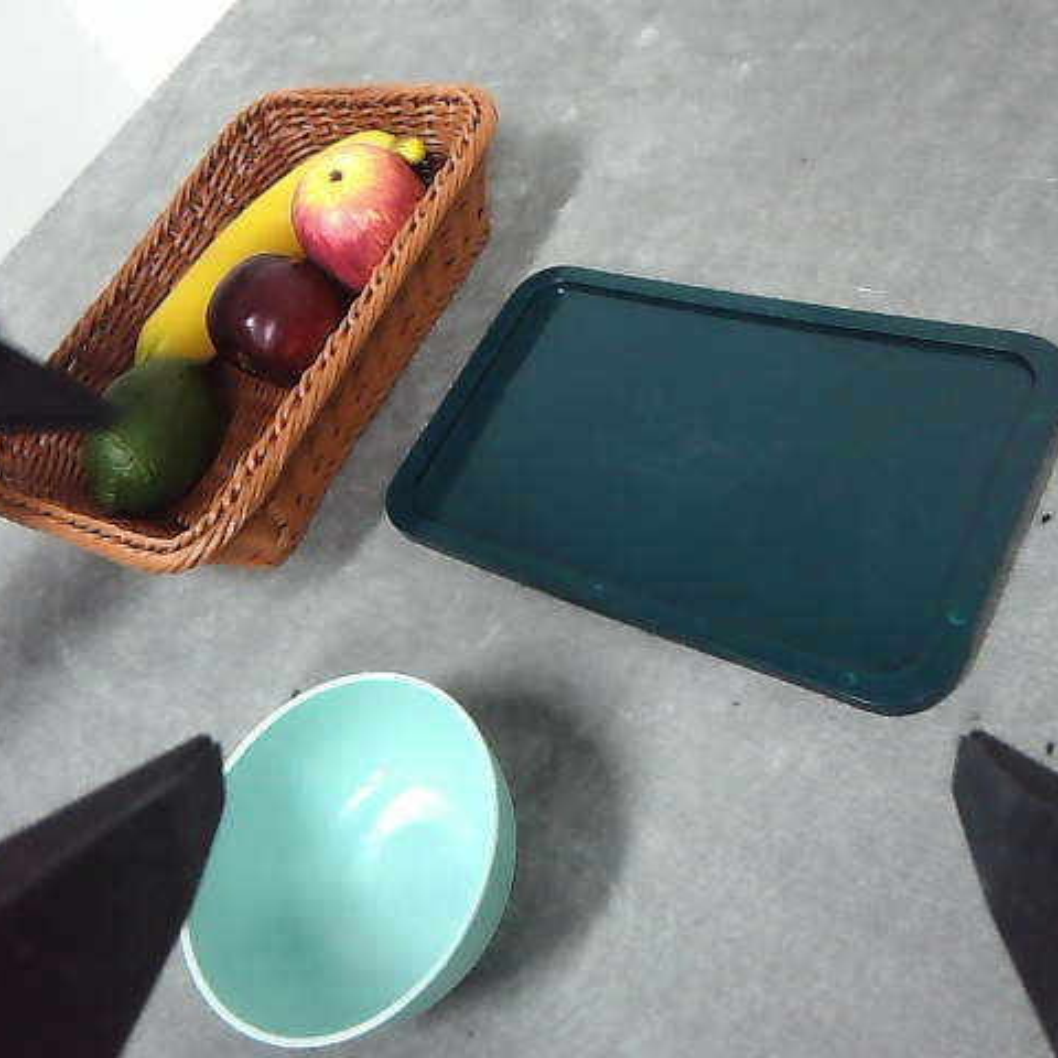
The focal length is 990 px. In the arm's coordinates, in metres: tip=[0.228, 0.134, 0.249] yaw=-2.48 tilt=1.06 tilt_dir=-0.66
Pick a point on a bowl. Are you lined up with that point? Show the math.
Bowl: at (364, 862)
Where the gripper would land if lowered vertically: (892, 1054)
Gap right in the image ≈ -0.182 m
Gap up in the image ≈ 0.074 m
Image right, in the arm's axes = (cos(yaw), sin(yaw)) = (cos(-2.48), sin(-2.48)) = (-0.789, -0.614)
Image up, in the arm's axes = (-sin(yaw), cos(yaw)) = (0.614, -0.789)
Move = gap right · image right + gap up · image up = -0.182 · (-0.789, -0.614) + 0.074 · (0.614, -0.789) = (0.189, 0.053) m
New position = tip + move = (0.228, 0.134) + (0.189, 0.053) = (0.417, 0.187) m
Length of the move = √(0.189² + 0.053²) = 0.196 m
Lined up (within 0.02 m)? 0.196 ≥ 0.02, so no
